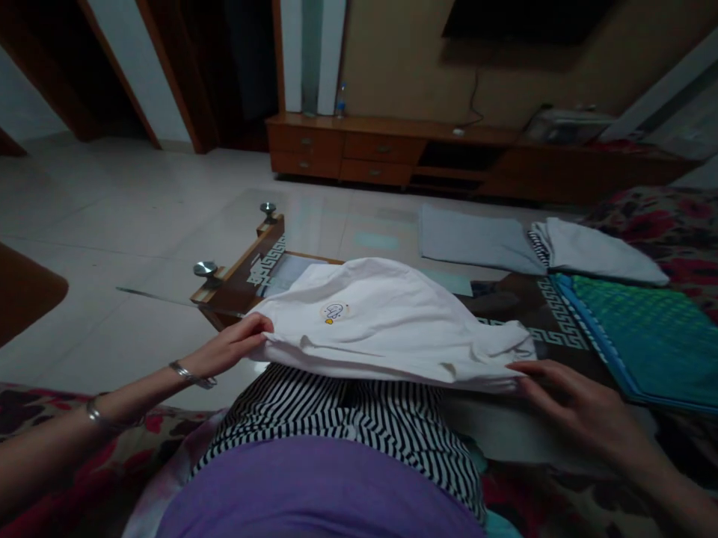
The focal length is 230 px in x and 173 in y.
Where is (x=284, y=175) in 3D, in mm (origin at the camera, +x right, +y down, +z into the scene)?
(-585, -960, 1767)

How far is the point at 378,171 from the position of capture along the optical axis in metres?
1.74

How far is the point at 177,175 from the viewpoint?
180.5 centimetres

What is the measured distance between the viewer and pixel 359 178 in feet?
5.79

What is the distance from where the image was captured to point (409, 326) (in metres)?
0.43

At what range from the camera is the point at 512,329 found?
0.45 metres

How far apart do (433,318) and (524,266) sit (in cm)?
37.1

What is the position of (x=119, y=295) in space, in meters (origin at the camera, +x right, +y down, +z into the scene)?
(-1.028, 0.150, 0.831)

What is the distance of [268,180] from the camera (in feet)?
6.22

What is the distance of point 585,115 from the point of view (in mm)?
1590

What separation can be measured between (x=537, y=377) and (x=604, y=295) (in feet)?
1.61

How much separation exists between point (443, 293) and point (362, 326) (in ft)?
0.64

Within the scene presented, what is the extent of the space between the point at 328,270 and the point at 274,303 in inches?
5.44

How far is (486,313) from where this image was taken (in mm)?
880

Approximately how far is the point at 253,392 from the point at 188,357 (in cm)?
16.7

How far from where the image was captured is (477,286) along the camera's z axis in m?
0.89

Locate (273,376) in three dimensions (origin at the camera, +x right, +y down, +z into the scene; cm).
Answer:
(-14.2, 23.8, 35.8)

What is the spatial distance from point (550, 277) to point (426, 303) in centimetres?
39.8
